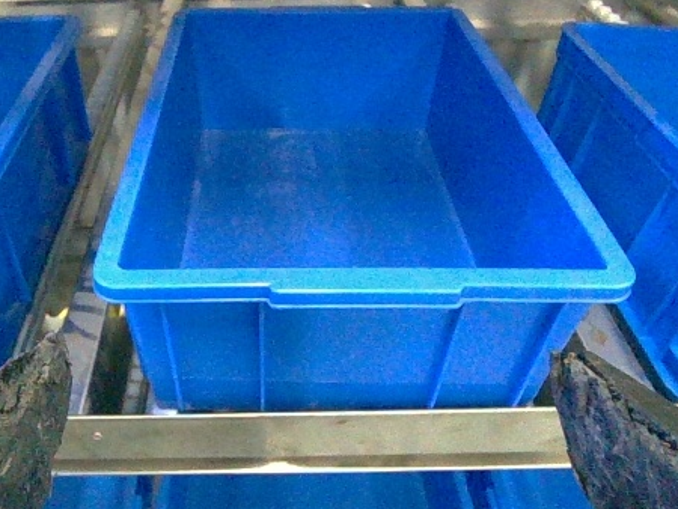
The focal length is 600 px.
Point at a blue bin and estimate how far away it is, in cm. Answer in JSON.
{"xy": [350, 225], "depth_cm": 66.9}
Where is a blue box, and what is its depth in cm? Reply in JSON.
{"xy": [642, 112], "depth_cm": 54.9}
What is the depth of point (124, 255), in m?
0.404
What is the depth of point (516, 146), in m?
0.529
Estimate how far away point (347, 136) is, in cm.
82.2
